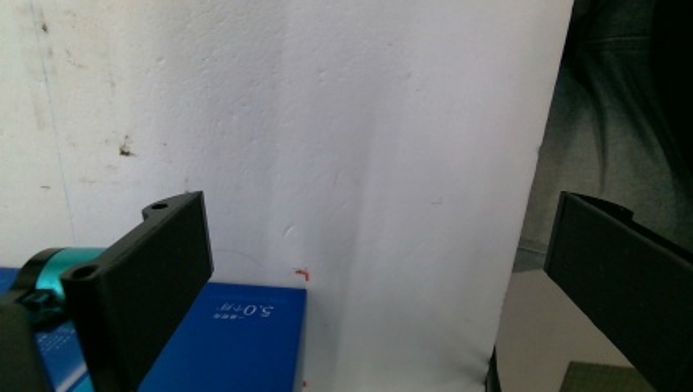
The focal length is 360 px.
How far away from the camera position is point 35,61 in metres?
0.199

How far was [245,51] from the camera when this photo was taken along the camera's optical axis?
0.201 metres

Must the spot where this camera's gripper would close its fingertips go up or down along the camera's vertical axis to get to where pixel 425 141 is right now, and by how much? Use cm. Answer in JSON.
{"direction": "up", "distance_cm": 4.1}

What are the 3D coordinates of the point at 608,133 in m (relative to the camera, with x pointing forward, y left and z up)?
(0.309, -0.230, 0.056)

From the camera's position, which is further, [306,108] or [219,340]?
[306,108]

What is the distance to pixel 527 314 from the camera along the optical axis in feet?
3.273

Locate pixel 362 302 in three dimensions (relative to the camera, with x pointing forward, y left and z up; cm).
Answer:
(25.2, -1.1, -7.6)

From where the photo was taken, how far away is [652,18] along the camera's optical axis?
0.283 m

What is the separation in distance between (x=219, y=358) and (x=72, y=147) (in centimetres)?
15.5

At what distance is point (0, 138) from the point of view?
0.690ft

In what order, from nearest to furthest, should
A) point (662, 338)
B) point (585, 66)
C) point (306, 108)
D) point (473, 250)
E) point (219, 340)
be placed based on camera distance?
point (662, 338) → point (219, 340) → point (306, 108) → point (473, 250) → point (585, 66)

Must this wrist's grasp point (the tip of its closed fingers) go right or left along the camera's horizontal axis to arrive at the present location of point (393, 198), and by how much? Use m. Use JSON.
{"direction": "right", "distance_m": 0.020}

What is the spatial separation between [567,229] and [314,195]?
0.516 feet

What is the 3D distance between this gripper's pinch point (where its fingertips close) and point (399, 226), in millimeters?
125

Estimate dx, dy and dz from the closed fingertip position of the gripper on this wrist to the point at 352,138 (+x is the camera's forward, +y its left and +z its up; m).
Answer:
(0.104, 0.006, 0.043)

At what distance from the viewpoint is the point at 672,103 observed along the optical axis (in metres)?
0.276

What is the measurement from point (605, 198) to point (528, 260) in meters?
0.086

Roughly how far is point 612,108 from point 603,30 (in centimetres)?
7.3

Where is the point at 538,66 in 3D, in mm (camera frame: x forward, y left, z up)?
(209, -114, 77)

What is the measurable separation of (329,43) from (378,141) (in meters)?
0.063

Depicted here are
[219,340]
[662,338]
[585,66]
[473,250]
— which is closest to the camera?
[662,338]

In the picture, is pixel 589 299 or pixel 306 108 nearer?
pixel 589 299

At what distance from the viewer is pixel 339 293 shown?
9.79 inches

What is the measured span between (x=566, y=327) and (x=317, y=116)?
1.120 meters

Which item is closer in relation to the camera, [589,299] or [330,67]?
[589,299]

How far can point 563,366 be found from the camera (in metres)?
1.067

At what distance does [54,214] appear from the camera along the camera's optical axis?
22.5cm
